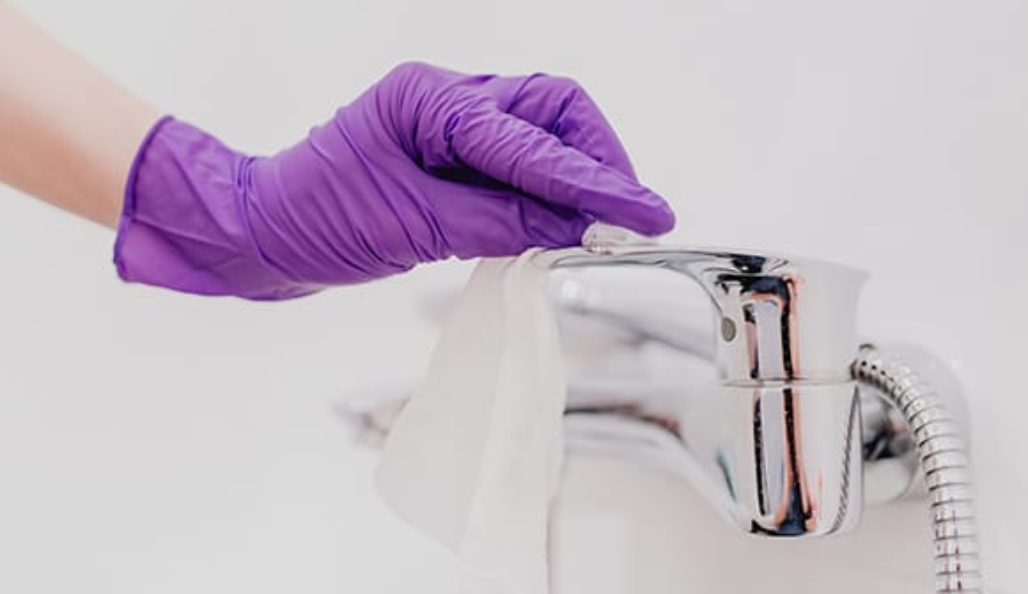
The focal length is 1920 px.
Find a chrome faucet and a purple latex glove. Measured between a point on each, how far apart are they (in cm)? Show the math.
Chrome faucet: at (759, 385), depth: about 68.0 cm
Purple latex glove: at (381, 187), depth: about 69.3 cm
Difference across the image: about 15.2 cm
Depth difference = 69.3 - 68.0 = 1.3 cm
Total distance = sqrt(difference across the image^2 + depth difference^2) = sqrt(15.2^2 + 1.3^2) = 15.3 cm
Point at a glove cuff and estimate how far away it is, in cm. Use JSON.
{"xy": [194, 220], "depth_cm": 71.8}
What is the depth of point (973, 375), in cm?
74.1
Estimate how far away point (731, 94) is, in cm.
81.7
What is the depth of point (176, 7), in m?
0.95
